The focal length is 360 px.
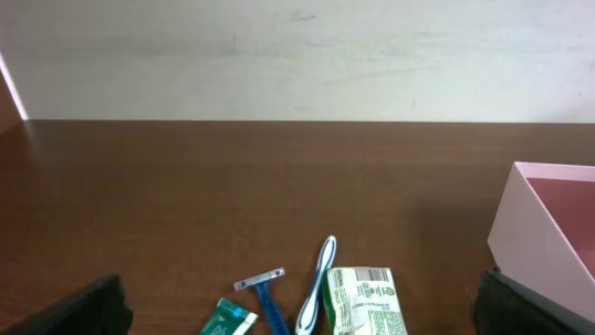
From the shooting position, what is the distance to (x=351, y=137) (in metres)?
0.571

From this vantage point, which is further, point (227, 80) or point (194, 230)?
point (227, 80)

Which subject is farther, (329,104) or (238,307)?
(329,104)

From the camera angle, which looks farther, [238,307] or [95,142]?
[95,142]

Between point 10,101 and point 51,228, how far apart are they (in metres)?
0.396

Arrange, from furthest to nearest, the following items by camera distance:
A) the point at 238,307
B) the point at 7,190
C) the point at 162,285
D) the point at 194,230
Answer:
the point at 7,190
the point at 194,230
the point at 162,285
the point at 238,307

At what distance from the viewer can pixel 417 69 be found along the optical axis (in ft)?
1.884

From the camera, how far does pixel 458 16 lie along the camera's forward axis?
528 millimetres

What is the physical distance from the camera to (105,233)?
383 mm

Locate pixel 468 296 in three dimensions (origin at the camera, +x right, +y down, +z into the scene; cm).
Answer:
(14.5, 10.9, 30.0)

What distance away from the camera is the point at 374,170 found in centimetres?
48.3

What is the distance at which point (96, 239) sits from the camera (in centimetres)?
37.6

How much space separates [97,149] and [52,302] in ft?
0.991

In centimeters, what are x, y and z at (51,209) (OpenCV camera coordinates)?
(-28.8, 4.9, 42.3)

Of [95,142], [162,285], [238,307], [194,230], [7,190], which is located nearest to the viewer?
[238,307]

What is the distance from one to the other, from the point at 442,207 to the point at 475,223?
0.128 feet

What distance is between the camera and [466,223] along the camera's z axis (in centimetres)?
38.2

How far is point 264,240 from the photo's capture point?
1.207ft

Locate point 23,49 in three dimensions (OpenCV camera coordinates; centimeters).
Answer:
(-46.1, -20.0, 60.6)

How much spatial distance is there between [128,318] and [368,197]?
35.7 cm

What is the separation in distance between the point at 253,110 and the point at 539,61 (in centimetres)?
47.0

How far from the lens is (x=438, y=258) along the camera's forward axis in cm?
34.0

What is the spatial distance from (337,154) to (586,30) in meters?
0.421
